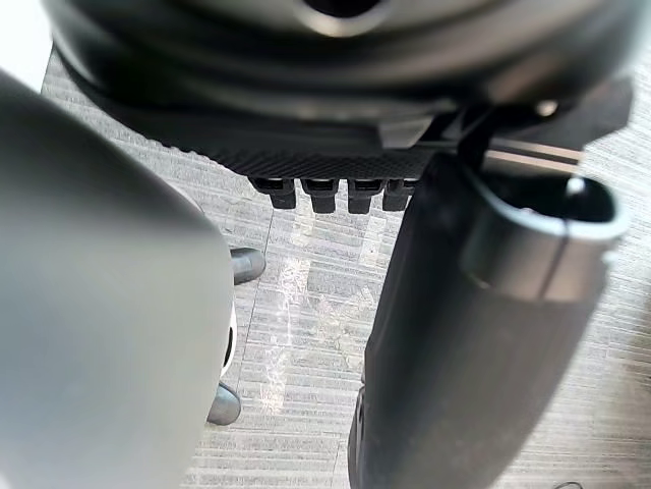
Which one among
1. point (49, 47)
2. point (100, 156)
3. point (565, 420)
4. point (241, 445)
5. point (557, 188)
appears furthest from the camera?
point (565, 420)

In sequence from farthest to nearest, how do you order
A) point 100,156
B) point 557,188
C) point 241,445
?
1. point 241,445
2. point 100,156
3. point 557,188

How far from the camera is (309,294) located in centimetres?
60.5

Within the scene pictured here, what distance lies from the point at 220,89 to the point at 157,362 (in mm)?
110

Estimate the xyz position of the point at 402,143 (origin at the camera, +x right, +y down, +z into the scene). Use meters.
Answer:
(0.011, -0.021, 0.053)

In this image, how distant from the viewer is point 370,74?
4.2cm

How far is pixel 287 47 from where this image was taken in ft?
0.127

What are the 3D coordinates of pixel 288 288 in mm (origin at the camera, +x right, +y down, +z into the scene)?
(-101, 53, 593)

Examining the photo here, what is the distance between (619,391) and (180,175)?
4.053ft

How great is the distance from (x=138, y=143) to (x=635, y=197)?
3.844ft

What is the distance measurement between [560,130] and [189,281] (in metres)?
0.136

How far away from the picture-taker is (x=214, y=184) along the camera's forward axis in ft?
1.701

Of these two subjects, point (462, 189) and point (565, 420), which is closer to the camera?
point (462, 189)

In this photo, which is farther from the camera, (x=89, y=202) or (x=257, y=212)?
(x=257, y=212)

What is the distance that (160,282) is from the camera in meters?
0.117

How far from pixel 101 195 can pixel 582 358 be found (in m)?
1.049

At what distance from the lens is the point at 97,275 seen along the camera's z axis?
93 millimetres

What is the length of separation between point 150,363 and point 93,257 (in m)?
0.045

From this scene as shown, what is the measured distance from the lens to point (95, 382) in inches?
3.68

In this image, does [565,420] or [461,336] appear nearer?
[461,336]

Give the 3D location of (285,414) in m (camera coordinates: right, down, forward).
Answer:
(-0.110, 0.305, 0.608)

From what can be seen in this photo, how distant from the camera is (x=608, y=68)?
3.9 cm

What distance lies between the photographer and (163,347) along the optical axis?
0.391 feet
